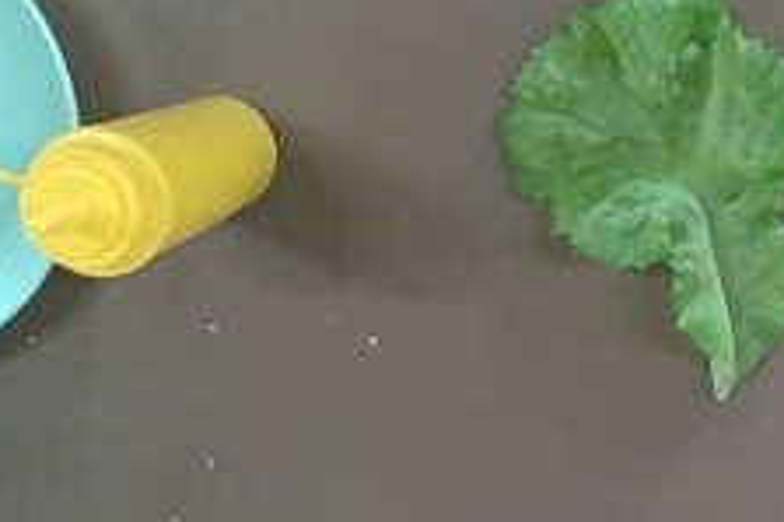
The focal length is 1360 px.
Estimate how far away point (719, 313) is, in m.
0.549
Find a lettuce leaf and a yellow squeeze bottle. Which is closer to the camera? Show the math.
Lettuce leaf: at (659, 127), depth: about 54.4 cm
Yellow squeeze bottle: at (113, 194), depth: about 41.4 cm
Depths: 41.4 < 54.4
Closer: yellow squeeze bottle
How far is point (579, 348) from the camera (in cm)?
57.2
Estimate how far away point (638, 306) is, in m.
0.567
